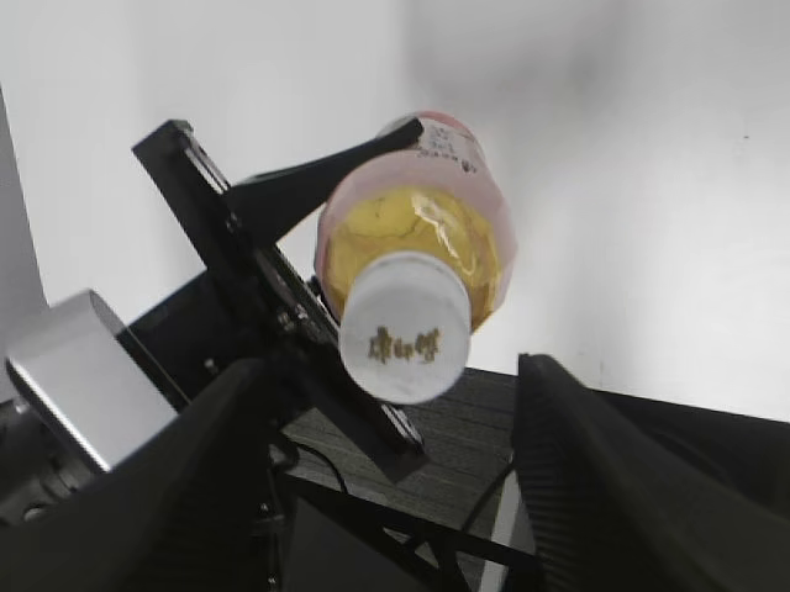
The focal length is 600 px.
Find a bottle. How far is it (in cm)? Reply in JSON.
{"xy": [421, 241], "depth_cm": 15.0}
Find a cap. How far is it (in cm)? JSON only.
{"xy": [406, 328], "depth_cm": 12.8}
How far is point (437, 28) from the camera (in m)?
0.37
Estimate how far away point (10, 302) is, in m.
0.70
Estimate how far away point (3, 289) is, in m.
0.69
